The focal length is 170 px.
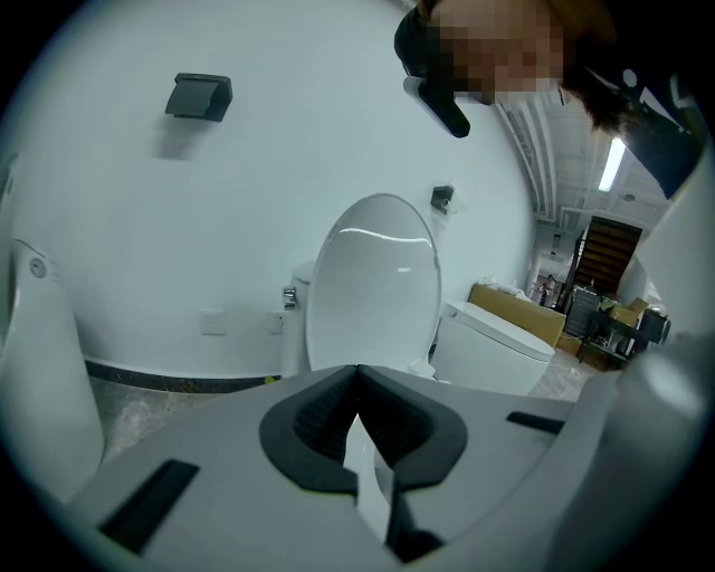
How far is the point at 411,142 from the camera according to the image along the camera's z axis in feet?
2.260

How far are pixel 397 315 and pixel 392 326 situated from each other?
3.0cm

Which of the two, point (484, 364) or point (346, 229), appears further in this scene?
point (484, 364)

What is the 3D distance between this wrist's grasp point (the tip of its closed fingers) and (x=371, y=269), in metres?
0.265

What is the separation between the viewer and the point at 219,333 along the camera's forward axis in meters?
0.506

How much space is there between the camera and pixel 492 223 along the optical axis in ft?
4.289

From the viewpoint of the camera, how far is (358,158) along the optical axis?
596 mm

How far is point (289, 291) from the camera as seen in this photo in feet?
1.080

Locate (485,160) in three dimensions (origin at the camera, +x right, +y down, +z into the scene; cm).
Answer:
(108.6, -105.5, 104.4)

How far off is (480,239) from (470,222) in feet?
0.852

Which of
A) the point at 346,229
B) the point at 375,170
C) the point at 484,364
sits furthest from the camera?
the point at 484,364

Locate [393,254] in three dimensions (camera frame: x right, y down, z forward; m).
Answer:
(0.083, -0.069, 0.387)

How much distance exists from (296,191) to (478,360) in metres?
1.207

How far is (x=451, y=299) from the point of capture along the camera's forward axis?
122.0 centimetres

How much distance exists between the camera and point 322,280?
30.8 centimetres

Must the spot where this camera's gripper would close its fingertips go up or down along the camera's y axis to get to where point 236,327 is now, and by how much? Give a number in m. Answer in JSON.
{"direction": "down", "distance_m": 0.112}

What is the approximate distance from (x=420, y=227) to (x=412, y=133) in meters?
0.681

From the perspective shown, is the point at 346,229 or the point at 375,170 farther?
the point at 375,170

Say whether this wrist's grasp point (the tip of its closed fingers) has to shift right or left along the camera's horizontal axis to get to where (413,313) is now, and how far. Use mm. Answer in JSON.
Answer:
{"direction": "right", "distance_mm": 138}

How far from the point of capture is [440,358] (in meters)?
1.012

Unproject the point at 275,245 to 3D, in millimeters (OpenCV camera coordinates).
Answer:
(-288, -133, 545)

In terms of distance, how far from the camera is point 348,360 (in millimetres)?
353

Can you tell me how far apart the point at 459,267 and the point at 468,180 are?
2.147ft

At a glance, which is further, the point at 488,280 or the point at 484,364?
the point at 488,280

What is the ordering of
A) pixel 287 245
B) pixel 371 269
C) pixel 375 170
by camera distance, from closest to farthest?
pixel 371 269 < pixel 287 245 < pixel 375 170

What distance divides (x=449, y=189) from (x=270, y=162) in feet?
2.794

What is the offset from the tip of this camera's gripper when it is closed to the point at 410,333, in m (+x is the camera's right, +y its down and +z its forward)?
(0.130, 0.079, 0.316)
